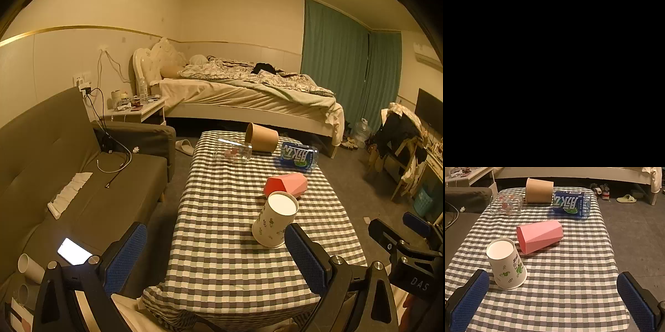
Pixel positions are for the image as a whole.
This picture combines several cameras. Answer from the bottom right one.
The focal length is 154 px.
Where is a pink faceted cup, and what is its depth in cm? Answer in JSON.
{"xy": [540, 235], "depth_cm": 32.4}
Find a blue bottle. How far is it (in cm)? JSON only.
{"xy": [571, 206], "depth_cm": 43.2}
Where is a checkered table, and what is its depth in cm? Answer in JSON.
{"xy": [554, 296], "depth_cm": 26.0}
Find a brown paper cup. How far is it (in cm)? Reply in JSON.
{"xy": [539, 190], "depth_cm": 48.2}
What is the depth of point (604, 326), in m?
0.206
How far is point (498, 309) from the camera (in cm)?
23.6
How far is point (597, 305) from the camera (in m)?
0.240
